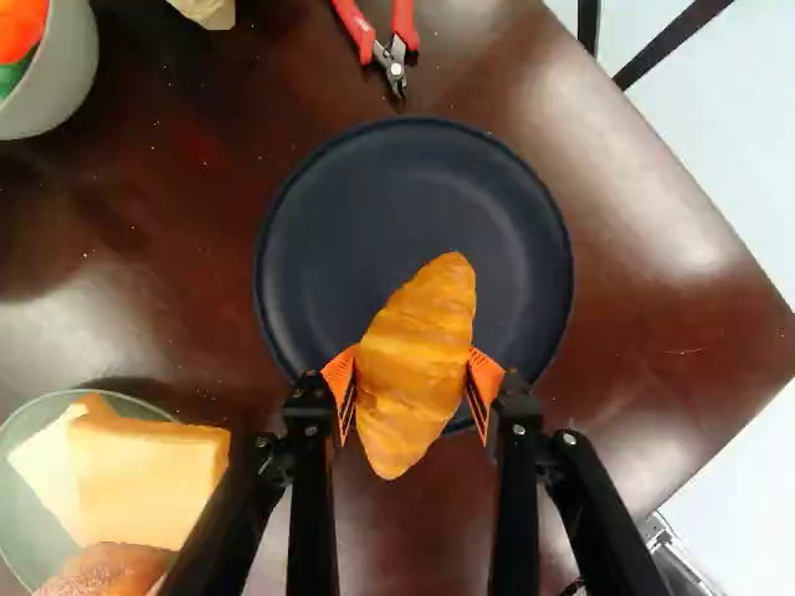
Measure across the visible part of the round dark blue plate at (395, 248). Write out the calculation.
Real size ≈ 24.9 cm
Opposite edges: (256, 248), (569, 248)
Size in the image = 569 - 256 = 313 px
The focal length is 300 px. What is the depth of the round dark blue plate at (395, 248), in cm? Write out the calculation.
Depth = focal length · real size / size in the image = 300 · 24.9 / 313 = 23.9 cm
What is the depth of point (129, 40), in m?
0.231
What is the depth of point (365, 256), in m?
0.246
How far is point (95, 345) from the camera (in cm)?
25.7
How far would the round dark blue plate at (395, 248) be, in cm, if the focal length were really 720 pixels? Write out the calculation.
Depth = focal length · real size / size in the image = 720 · 24.9 / 313 = 57.3 cm
